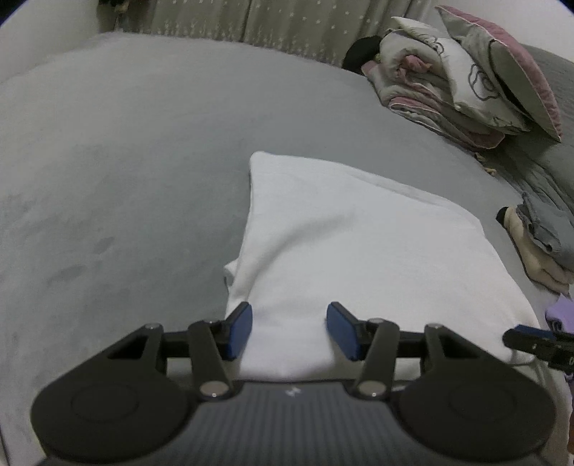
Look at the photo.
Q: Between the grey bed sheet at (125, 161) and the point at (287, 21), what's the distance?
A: Straight line: 85.5 inches.
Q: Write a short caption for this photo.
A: A folded white cloth lies on a grey bed in front of a black gripper.
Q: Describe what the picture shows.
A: A black robotic gripper is in front of a folded white cloth on a grey sheet, with pillows and folded fabrics in the upper right.
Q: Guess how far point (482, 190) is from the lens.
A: I'd estimate 20.2 inches.
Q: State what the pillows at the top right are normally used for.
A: Resting the head on
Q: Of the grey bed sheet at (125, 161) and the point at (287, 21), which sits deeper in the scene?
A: Probably the point at (287, 21).
